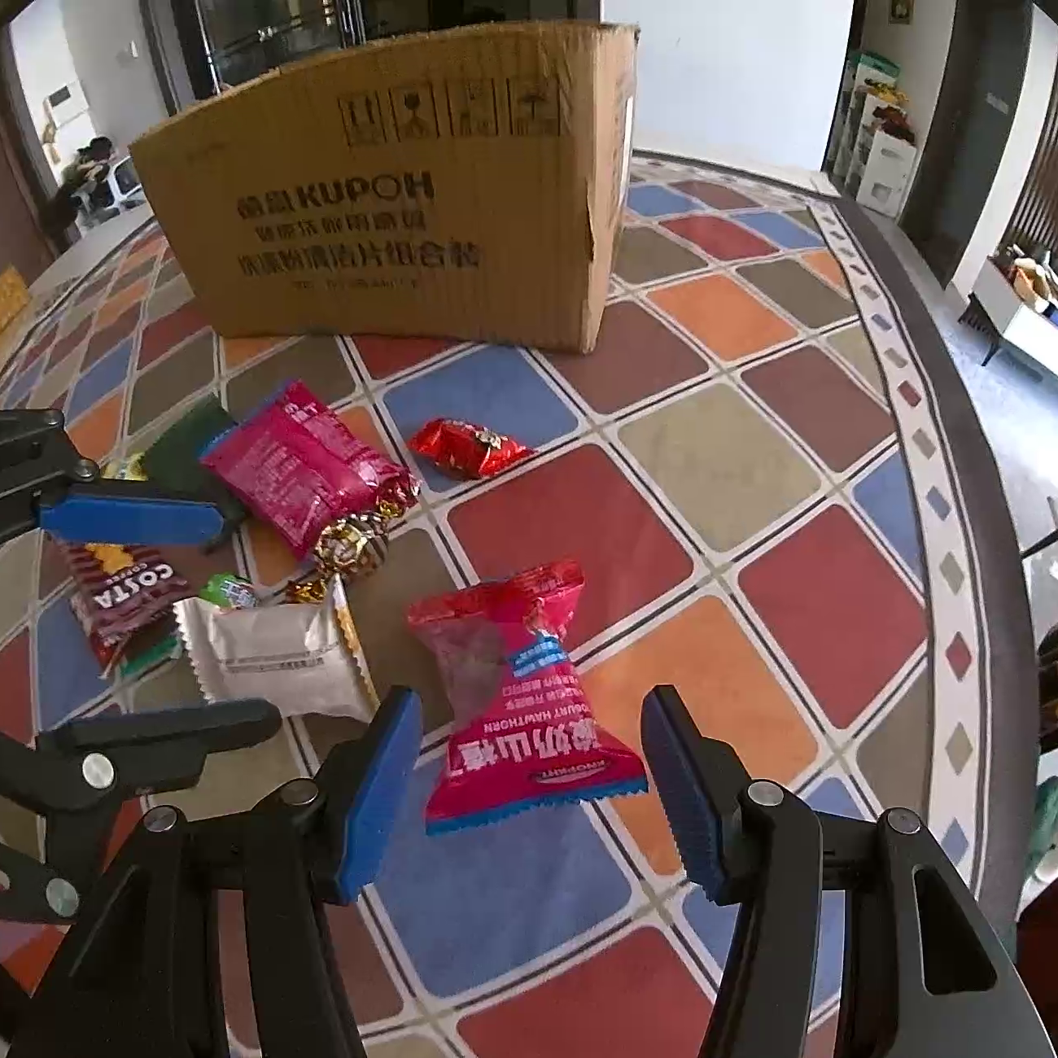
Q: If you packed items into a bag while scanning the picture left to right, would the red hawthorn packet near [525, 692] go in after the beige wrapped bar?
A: yes
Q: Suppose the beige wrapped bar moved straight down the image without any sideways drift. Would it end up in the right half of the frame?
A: no
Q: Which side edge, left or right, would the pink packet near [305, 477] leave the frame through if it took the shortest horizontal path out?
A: left
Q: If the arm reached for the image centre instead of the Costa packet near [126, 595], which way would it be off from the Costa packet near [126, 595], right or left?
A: right
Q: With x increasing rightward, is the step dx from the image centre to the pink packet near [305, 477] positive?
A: no
